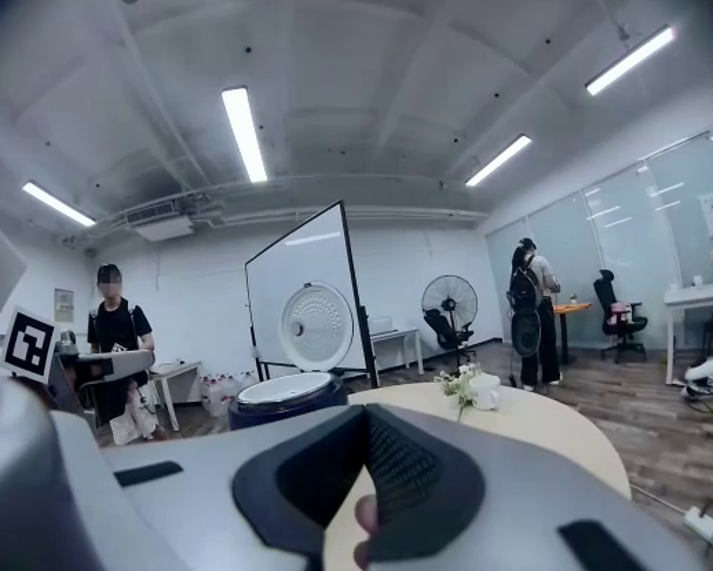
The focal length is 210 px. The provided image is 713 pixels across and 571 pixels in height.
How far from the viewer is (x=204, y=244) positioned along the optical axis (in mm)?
3185

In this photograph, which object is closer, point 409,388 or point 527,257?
point 409,388

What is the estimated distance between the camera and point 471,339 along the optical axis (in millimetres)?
3708

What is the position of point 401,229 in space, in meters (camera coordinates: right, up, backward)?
(0.854, 1.098, -3.910)

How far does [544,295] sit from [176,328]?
204.26 inches

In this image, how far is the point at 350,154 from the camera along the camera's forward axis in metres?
3.285

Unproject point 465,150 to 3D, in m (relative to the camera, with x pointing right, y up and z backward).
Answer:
(1.825, 2.350, -2.990)

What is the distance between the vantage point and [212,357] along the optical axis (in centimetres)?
286.2

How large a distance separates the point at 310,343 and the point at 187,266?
3.757m

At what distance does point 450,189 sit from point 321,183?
264.1 centimetres

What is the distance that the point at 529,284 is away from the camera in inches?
67.07

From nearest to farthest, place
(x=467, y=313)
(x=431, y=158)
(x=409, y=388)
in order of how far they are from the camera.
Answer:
(x=409, y=388)
(x=467, y=313)
(x=431, y=158)

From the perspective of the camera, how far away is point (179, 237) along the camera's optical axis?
10.227ft

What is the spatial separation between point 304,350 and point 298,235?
872mm

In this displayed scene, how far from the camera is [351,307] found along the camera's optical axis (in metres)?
1.010

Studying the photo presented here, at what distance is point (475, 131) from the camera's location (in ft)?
8.757

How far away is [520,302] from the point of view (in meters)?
1.760

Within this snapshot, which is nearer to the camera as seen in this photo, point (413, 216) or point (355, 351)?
point (355, 351)

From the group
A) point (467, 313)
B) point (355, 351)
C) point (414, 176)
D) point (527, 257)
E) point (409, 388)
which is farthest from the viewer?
point (414, 176)

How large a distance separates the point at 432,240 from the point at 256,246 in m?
3.276

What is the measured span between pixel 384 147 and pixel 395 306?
2736 mm

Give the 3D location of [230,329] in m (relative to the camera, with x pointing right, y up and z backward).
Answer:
(-2.026, -0.673, -3.011)

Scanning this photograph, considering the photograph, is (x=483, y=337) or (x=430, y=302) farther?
(x=483, y=337)
